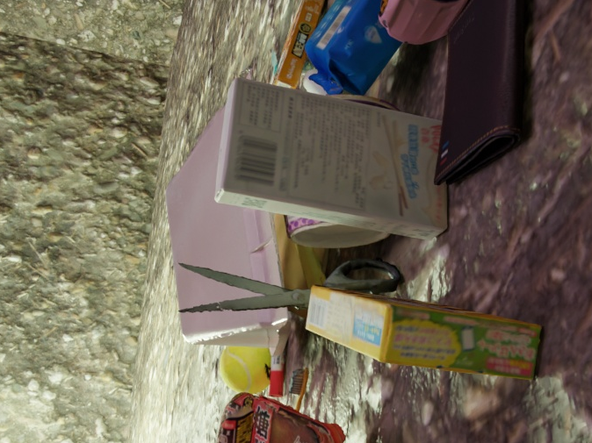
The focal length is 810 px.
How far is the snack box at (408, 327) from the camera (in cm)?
46.9
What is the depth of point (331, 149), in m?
0.535
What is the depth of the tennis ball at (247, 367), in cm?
90.9
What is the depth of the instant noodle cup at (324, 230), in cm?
64.1
